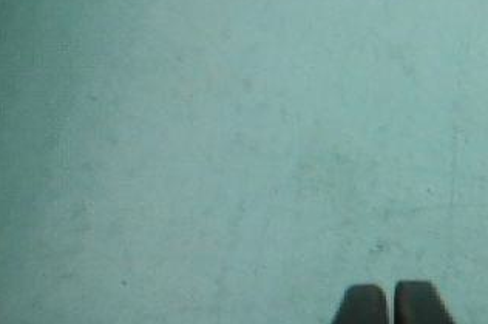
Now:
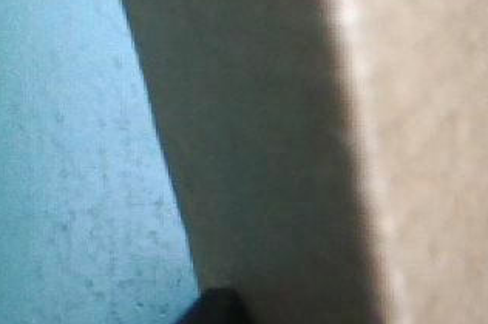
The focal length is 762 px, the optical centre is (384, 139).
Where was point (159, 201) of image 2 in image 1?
out of view
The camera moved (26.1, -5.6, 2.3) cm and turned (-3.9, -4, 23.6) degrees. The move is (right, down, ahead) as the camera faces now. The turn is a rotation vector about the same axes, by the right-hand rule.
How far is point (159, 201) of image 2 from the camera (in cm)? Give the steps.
In image 1: out of view, so can't triangulate
Estimated depth ≈ 33.9 cm
